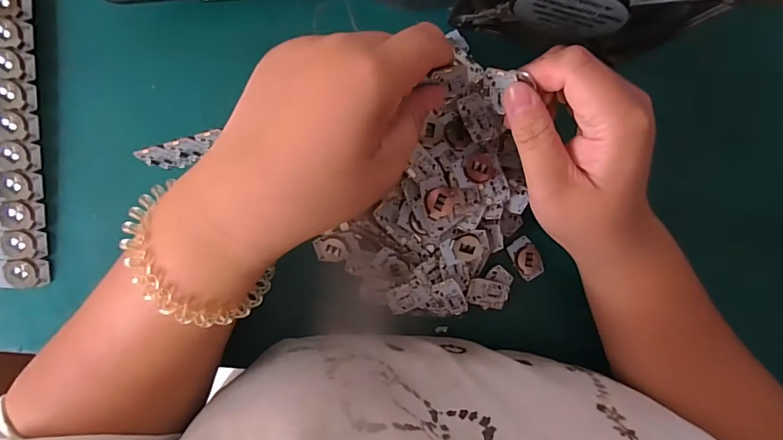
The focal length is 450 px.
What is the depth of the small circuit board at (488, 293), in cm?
30.6
